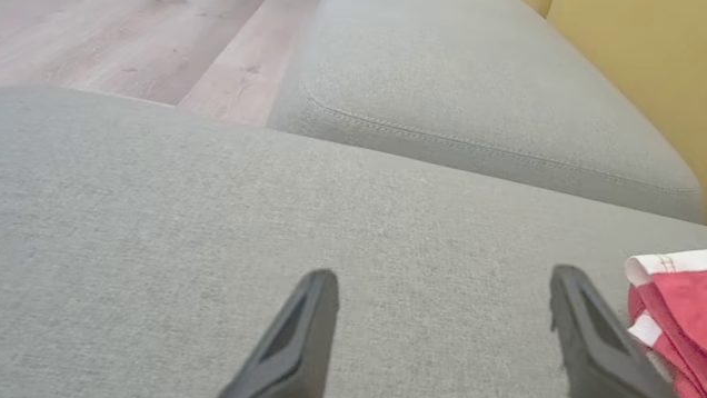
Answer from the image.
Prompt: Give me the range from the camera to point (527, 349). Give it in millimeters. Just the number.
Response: 258

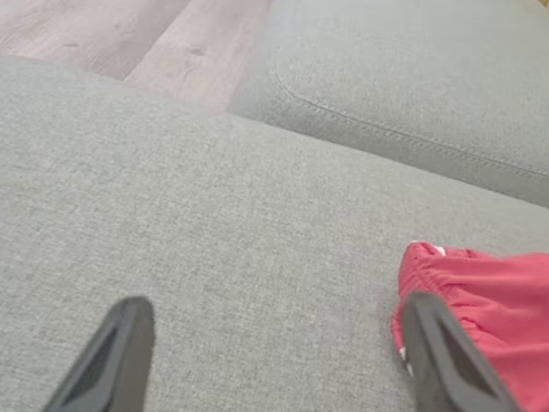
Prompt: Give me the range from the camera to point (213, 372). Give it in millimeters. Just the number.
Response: 236

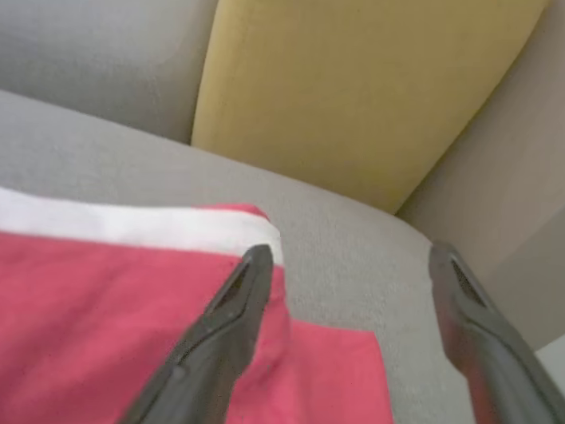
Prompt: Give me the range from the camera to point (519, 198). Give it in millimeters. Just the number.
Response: 389

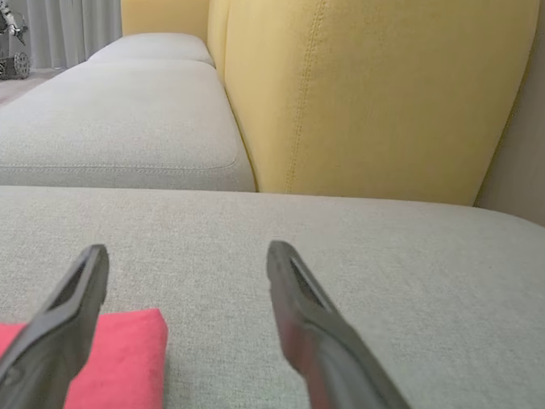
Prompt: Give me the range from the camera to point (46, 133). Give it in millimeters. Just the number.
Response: 616

